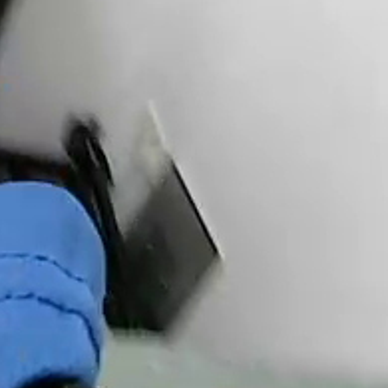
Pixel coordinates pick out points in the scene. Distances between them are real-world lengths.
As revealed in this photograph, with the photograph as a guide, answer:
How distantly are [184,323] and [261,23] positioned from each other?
0.409 metres

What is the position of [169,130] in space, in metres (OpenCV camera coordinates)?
(-0.034, -0.091, 1.305)

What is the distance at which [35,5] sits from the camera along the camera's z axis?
5.157ft

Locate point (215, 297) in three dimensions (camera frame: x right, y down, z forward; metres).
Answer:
(0.027, 0.132, 1.177)

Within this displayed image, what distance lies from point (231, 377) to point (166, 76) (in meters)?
0.722

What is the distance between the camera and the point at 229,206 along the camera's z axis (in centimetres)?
116.1

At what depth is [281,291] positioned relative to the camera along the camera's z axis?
1.062m

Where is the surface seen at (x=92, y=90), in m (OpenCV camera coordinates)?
(-0.169, -0.175, 1.527)

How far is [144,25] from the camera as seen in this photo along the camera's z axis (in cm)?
138.0

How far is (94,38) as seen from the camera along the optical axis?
1519 mm

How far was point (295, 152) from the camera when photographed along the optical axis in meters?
1.058

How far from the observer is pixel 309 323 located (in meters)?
1.017

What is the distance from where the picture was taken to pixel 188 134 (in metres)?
1.257

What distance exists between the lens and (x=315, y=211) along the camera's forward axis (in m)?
1.024
